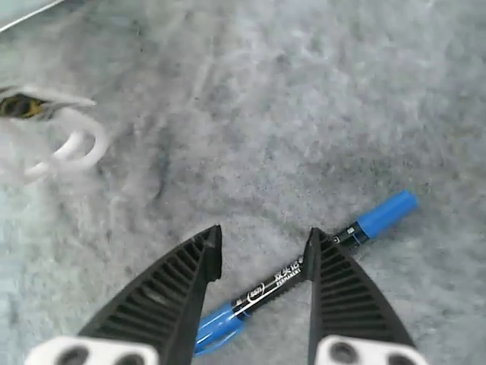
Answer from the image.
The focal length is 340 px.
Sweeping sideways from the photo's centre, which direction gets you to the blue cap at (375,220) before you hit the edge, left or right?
Right.

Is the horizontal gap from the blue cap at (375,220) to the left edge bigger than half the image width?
Yes.

